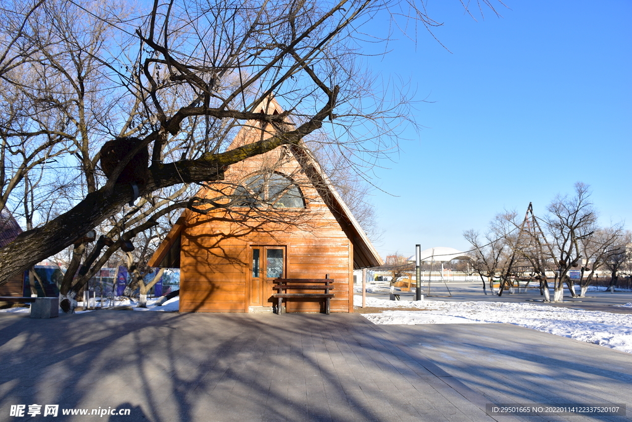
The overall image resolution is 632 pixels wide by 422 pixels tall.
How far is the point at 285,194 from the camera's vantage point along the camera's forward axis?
12820 mm

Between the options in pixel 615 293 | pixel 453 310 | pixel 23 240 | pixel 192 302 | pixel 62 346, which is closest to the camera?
pixel 23 240

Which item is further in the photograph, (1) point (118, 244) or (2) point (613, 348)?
(1) point (118, 244)

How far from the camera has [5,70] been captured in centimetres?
793

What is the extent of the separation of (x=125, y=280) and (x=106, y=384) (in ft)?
96.2

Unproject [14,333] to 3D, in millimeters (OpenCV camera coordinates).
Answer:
(-6318, 2574, 8898)

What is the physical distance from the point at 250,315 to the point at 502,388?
805 centimetres

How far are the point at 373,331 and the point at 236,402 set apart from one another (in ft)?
18.2

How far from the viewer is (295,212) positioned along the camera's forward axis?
42.2ft

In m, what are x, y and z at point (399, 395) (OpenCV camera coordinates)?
(1.01, 2.25, 5.18)

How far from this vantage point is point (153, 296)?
2992cm

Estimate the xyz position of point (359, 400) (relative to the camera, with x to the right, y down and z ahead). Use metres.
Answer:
(0.51, 2.24, 5.02)

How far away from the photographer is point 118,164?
530 cm

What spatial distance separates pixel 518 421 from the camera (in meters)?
4.35

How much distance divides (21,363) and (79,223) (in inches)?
131

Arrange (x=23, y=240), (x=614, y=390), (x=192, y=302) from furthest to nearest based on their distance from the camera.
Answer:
(x=192, y=302) > (x=614, y=390) > (x=23, y=240)

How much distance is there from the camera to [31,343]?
26.2 ft

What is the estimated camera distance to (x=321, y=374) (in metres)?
6.13

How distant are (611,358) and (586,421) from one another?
428 cm

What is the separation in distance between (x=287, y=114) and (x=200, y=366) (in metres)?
3.99

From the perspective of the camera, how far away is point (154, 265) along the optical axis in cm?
1212

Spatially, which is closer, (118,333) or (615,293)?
(118,333)

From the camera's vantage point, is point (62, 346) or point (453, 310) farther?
point (453, 310)
